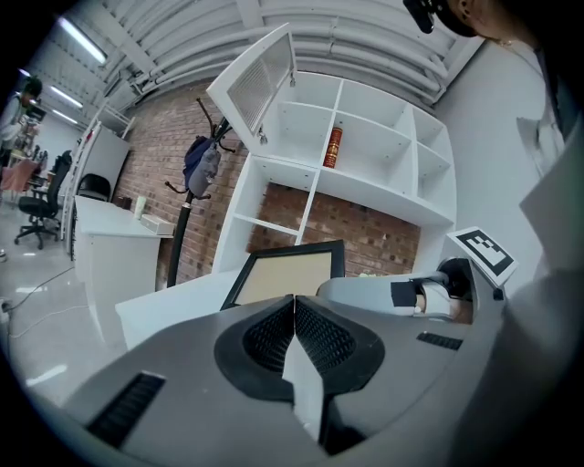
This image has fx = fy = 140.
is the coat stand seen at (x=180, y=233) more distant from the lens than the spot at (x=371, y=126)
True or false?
True.

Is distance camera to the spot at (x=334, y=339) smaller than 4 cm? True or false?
False.

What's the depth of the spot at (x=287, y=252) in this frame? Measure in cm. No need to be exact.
21 cm.

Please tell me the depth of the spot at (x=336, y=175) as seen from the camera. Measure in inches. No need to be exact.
20 in.

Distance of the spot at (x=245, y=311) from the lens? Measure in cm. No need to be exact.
8 cm.

